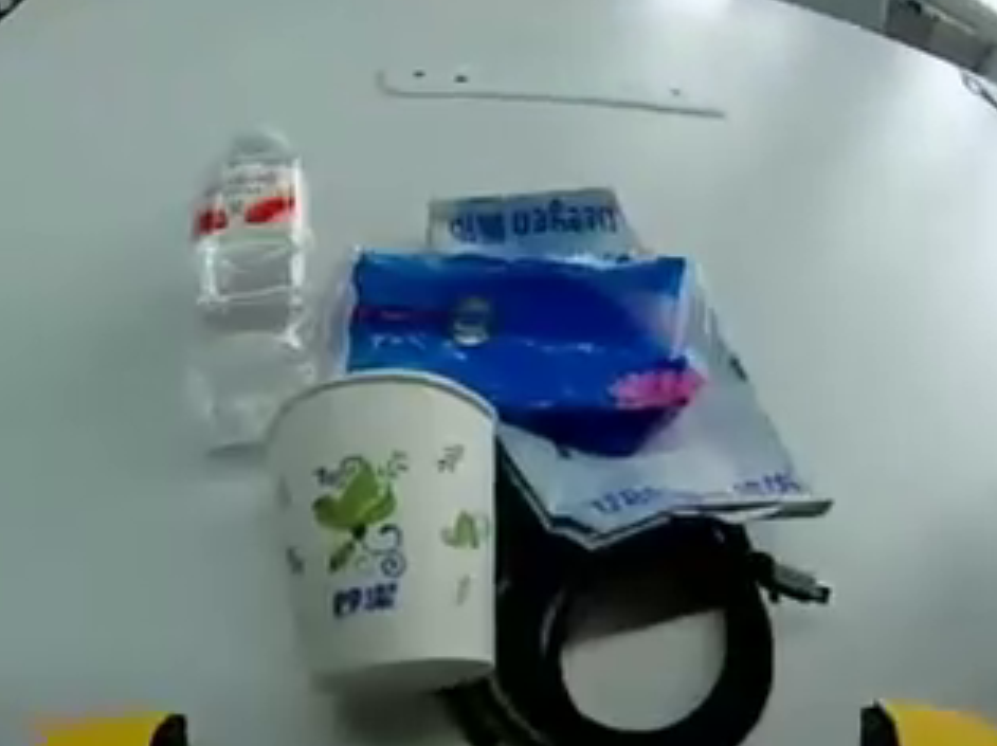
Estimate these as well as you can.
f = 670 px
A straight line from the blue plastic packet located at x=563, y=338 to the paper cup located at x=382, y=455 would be 106 mm long.
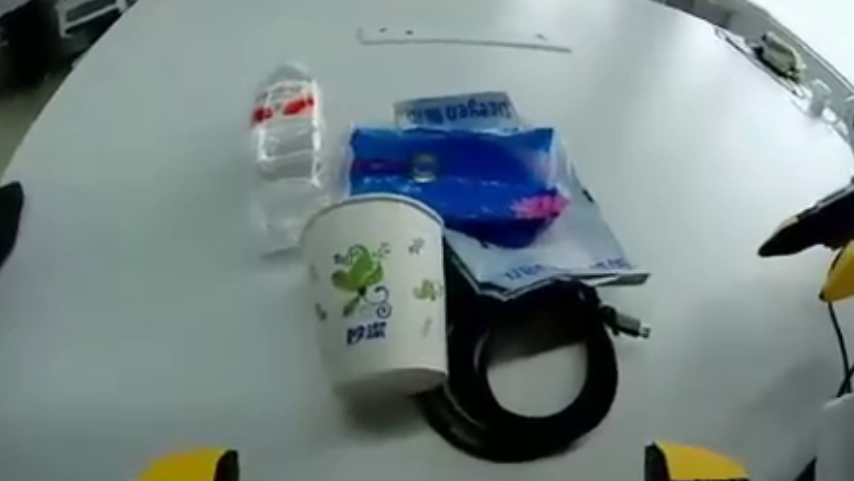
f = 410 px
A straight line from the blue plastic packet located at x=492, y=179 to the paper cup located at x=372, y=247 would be 110 mm long.
